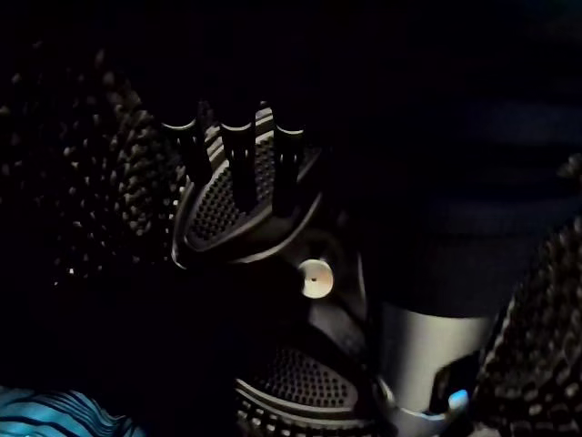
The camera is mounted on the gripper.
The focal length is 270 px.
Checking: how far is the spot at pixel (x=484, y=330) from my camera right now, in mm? The depth is 110 mm.
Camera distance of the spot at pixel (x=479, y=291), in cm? 9.3 cm or so.
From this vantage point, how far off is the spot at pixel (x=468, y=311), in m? The camera is 0.097 m from the spot at pixel (x=468, y=311).
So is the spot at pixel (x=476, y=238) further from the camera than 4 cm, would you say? Yes.
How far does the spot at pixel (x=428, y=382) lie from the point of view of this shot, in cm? Estimated at 11.5 cm.
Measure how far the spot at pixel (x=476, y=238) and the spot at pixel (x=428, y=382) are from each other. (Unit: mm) Roughly 69 mm in a straight line.
